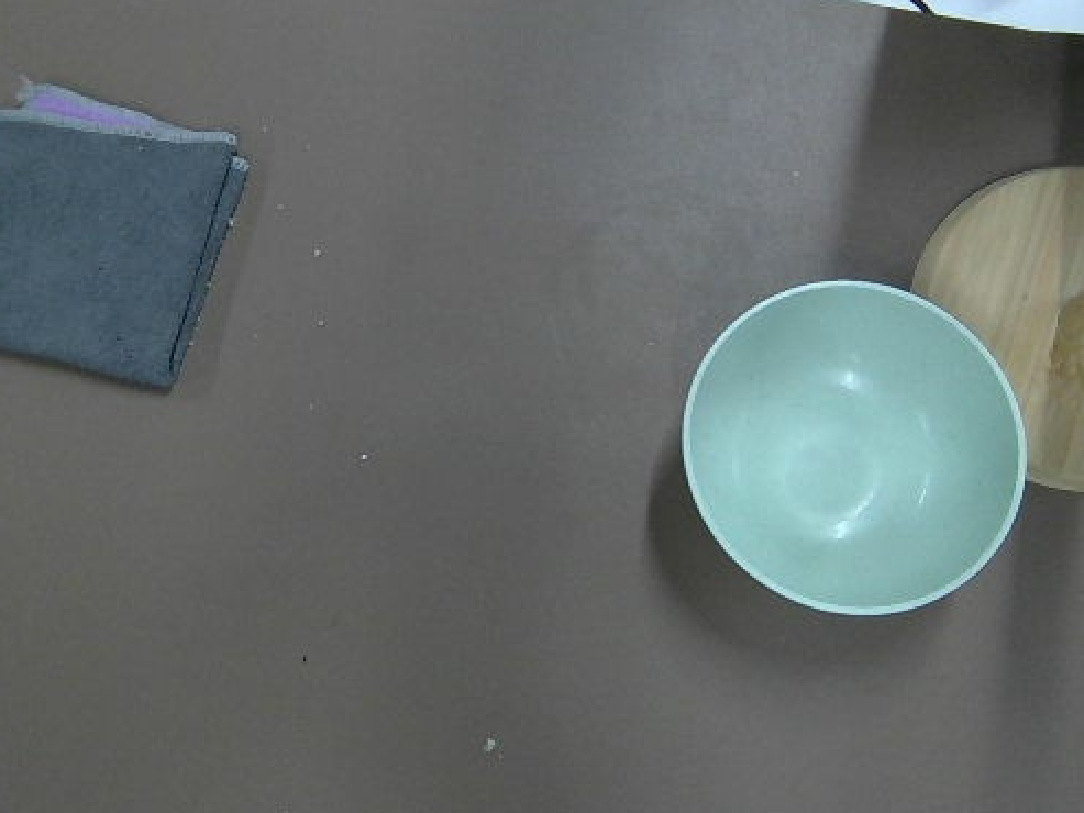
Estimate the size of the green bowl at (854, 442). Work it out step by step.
Real size ≈ 13.3 cm
Opposite edges: (732, 325), (977, 570)
Apparent size = √((977 − 732)² + (570 − 325)²) = 346 px
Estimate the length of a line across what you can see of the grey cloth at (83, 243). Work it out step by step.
Real size ≈ 12.5 cm
Opposite edges: (55, 358), (116, 111)
Apparent size = √((116 − 55)² + (358 − 111)²) = 254 px
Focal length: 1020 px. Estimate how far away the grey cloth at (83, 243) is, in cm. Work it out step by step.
Depth = focal length × real size / apparent size = 1020 × 12.5 / 254 = 50.2 cm
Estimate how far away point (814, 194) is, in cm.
48.1
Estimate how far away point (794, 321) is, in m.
0.423
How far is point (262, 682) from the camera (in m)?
0.443
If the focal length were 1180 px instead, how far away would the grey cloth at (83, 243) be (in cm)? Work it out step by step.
Depth = focal length × real size / apparent size = 1180 × 12.5 / 254 = 58.1 cm
